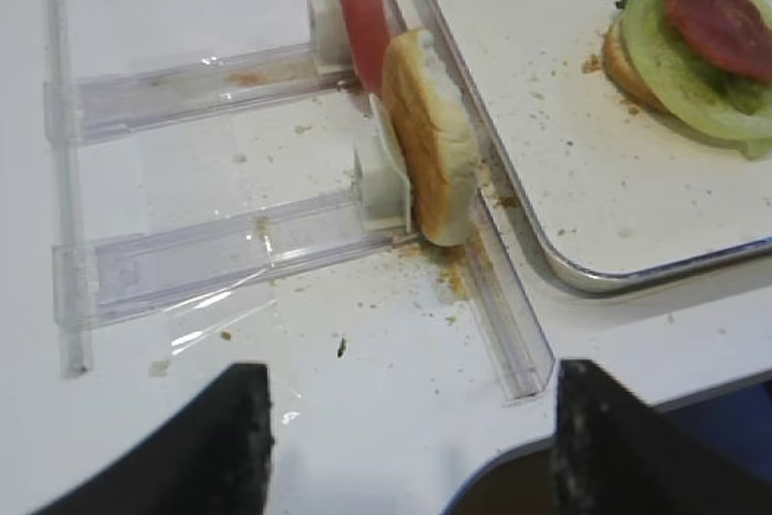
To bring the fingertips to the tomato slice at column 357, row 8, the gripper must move 0.021m to the left, 0.051m up and 0.229m forward.
